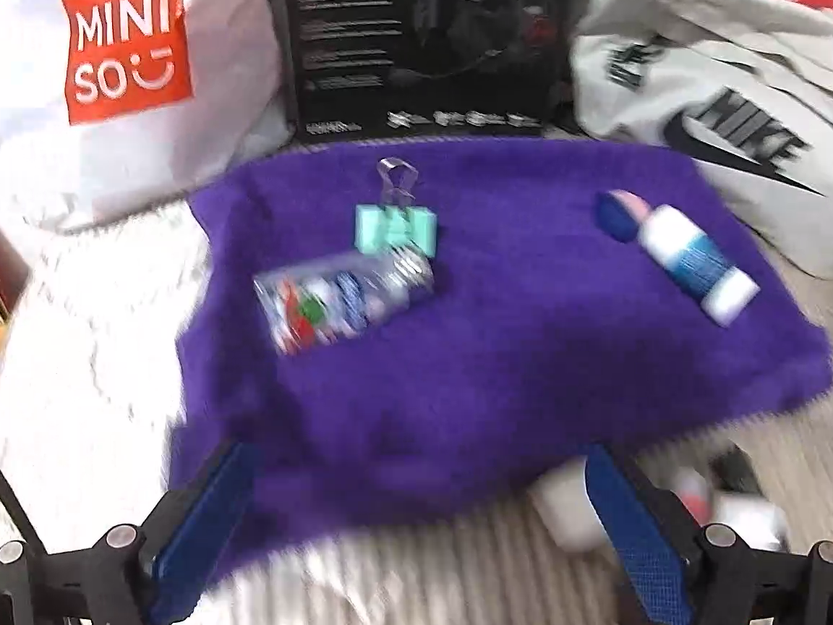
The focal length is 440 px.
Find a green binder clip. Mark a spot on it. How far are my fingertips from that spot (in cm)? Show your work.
Where the fingertips would meet: pixel (420, 435), depth: about 13.1 cm
Green binder clip: pixel (389, 224), depth: about 24.6 cm
Ahead = object depth - fingertip depth = 24.6 - 13.1 = 11.5 cm
Right of the fingertips: about -1.8 cm
Down from the fingertips: about -8.9 cm
Distance = sqrt(ahead^2 + right^2 + down^2) = sqrt(11.5^2 + (-1.8)^2 + (-8.9)^2) = 14.7 cm
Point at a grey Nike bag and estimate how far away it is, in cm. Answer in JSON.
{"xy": [746, 81], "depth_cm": 23.9}
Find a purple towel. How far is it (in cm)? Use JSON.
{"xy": [554, 342], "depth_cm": 22.2}
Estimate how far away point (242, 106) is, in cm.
26.7
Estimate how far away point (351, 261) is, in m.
0.204
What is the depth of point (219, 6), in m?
0.190
